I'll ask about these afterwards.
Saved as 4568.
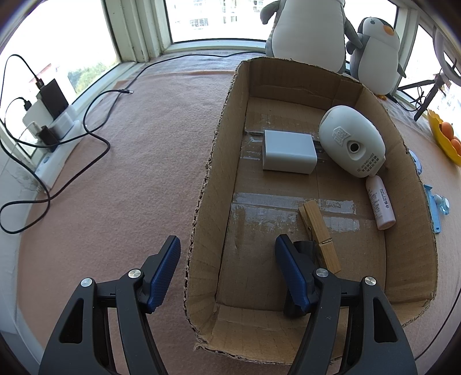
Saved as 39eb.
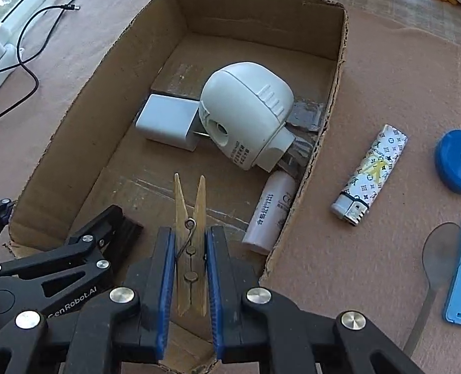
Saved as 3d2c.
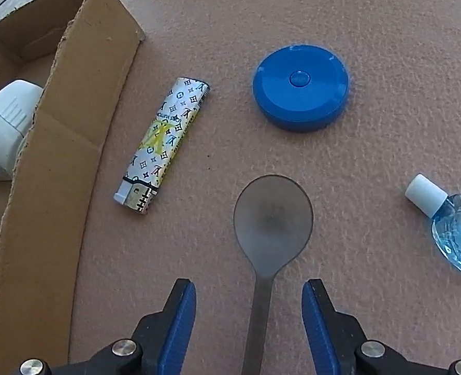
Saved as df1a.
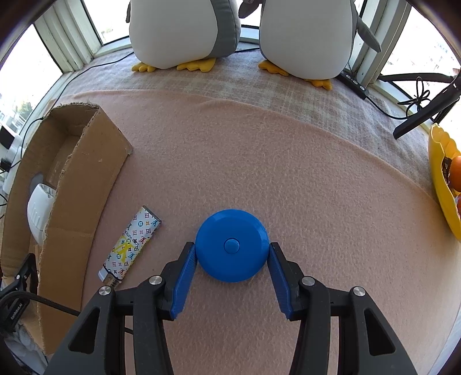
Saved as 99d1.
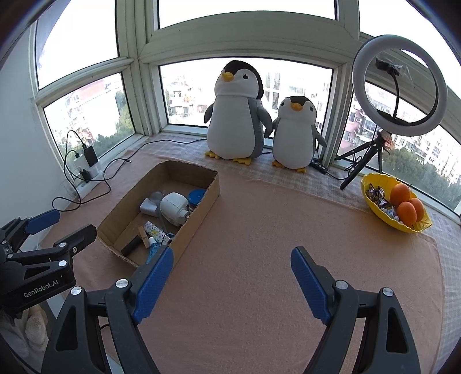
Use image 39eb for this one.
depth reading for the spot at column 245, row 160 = 185 mm
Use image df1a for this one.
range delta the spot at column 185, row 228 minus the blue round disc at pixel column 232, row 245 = 25 mm
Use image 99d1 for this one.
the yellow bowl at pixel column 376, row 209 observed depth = 328 mm
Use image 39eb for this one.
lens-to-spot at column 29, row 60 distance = 337 mm
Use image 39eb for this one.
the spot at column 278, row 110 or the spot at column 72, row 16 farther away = The spot at column 72, row 16
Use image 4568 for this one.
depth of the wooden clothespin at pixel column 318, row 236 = 111 mm
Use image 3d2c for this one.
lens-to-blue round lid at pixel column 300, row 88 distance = 151 mm
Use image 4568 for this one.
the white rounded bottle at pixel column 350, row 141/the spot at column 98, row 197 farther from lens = The spot at column 98, row 197
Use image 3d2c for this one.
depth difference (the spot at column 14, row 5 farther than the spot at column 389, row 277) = 238 mm
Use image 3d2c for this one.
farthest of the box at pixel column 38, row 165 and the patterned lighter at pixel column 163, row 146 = The patterned lighter
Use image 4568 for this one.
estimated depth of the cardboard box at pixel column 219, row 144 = 100 mm
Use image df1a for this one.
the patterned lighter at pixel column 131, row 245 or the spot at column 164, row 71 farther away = The spot at column 164, row 71
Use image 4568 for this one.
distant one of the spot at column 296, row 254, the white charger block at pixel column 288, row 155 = The white charger block at pixel column 288, row 155
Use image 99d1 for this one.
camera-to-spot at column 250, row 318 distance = 235 mm
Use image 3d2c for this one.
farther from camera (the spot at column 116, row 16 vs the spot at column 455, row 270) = The spot at column 116, row 16
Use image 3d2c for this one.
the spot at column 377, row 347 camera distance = 70 mm
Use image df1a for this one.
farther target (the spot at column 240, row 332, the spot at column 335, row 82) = The spot at column 335, row 82
